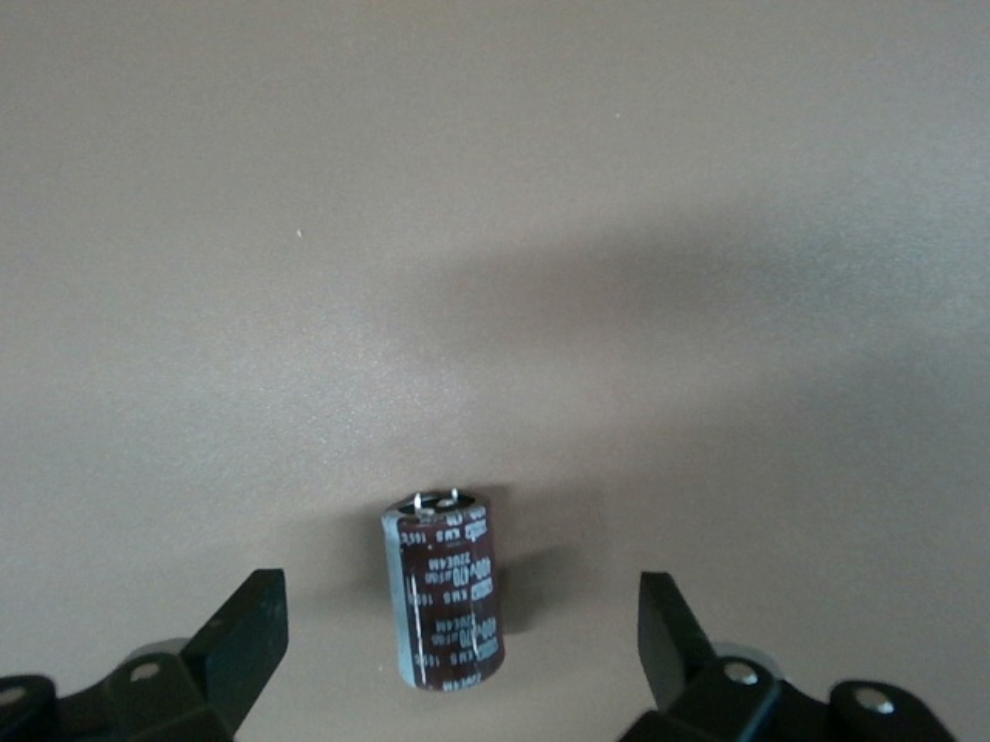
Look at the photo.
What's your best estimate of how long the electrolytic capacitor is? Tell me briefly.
Probably 5.3 cm.

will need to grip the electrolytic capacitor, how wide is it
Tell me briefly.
About 2.8 cm, judging by the image.

